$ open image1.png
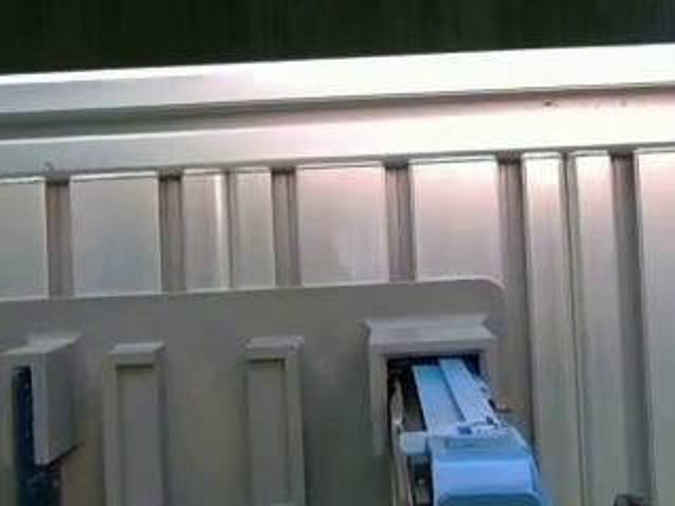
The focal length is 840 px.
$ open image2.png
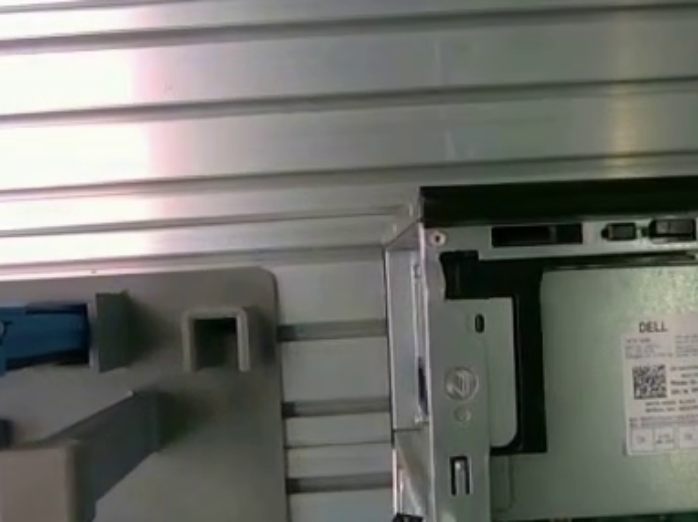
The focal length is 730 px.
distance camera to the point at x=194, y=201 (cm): 37.7
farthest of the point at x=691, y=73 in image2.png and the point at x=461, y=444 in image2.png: point at x=691, y=73 in image2.png
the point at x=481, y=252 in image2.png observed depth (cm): 21.1
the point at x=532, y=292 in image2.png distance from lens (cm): 21.1
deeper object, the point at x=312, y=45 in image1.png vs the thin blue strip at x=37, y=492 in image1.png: point at x=312, y=45 in image1.png
